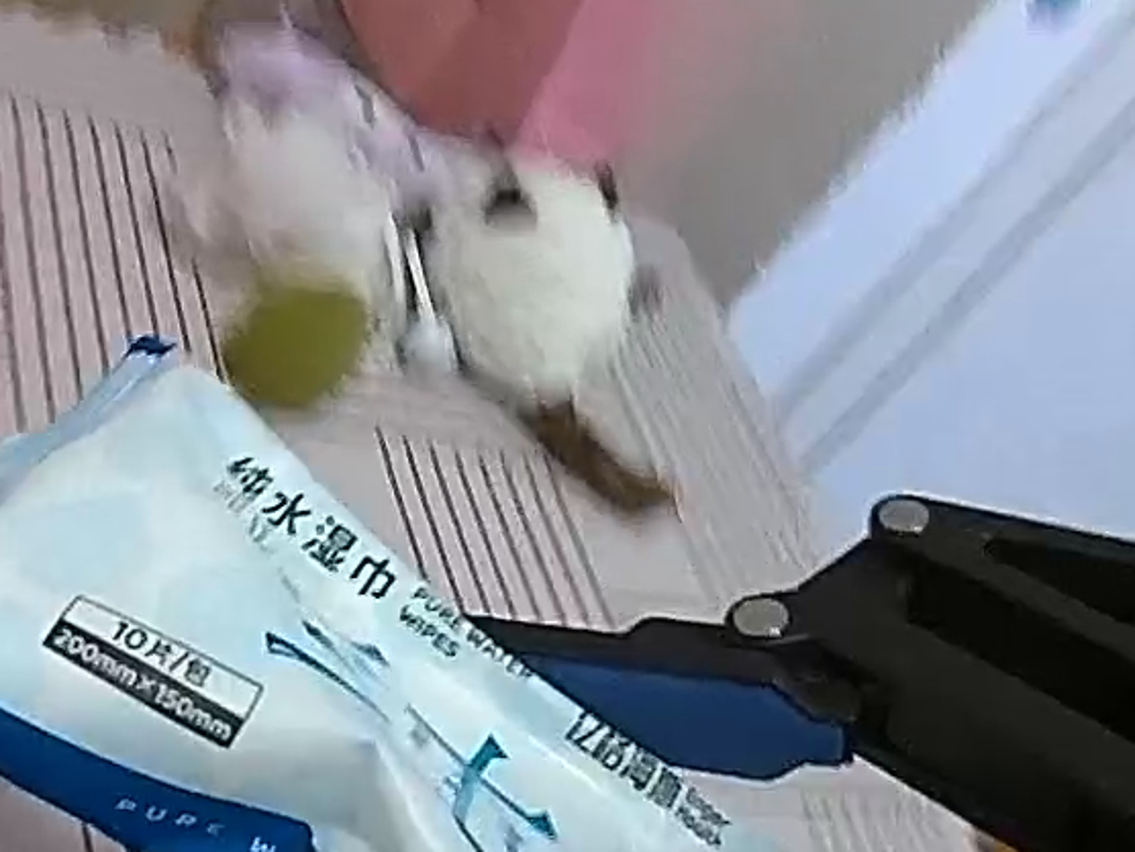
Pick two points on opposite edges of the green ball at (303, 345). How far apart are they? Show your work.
Actual size ≈ 4.0 cm
Endpoints: (245, 305), (351, 378)
Size in pixels = √((351 - 245)² + (378 - 305)²) = 129 px
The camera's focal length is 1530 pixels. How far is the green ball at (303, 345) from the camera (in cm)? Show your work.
Depth = focal length × actual size / size in pixels = 1530 × 4.0 / 129 = 47.4 cm
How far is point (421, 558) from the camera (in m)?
0.477
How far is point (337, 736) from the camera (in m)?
0.153
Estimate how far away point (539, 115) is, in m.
0.975
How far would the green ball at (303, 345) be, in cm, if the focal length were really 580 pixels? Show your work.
Depth = focal length × actual size / size in pixels = 580 × 4.0 / 129 = 18.0 cm
